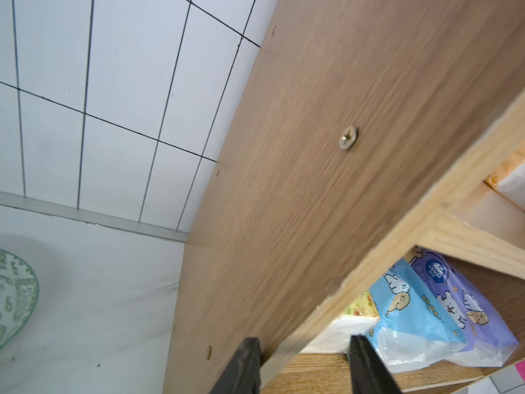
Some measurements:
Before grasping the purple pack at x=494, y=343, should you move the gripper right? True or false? true
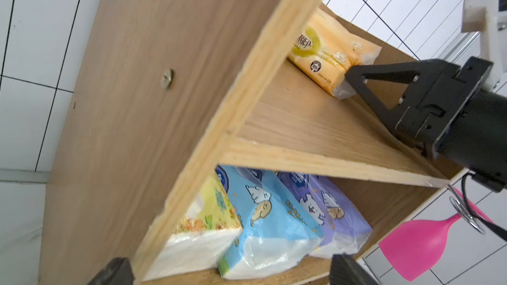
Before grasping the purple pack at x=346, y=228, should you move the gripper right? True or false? true
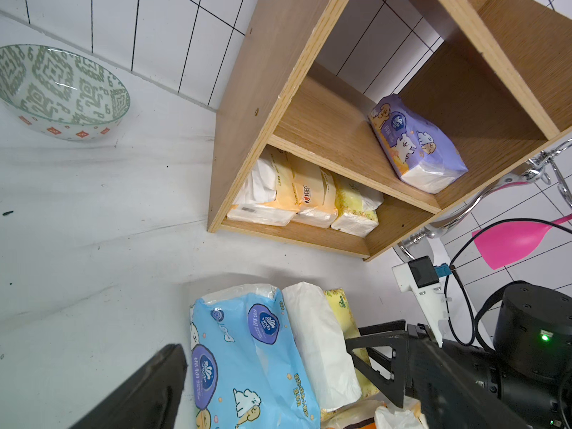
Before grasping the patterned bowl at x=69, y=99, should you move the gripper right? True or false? false
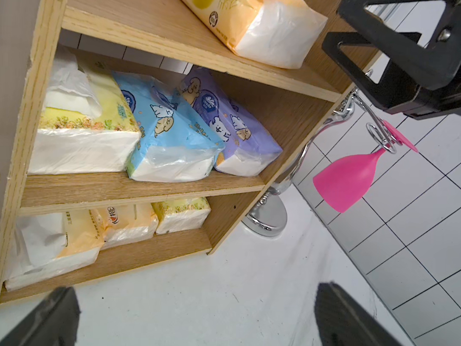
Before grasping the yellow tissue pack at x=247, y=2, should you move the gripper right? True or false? true
